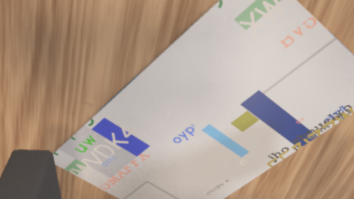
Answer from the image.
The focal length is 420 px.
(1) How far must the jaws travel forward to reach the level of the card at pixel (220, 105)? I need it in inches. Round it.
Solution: approximately 1in
